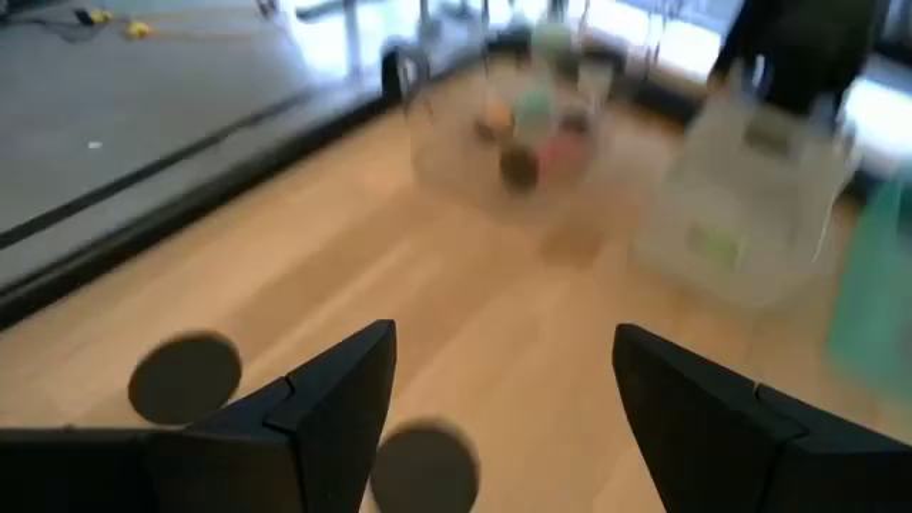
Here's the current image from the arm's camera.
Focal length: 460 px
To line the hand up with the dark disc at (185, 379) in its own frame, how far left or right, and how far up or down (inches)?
left: 5.3 and down: 2.6
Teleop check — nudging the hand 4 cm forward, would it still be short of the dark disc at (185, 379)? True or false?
true
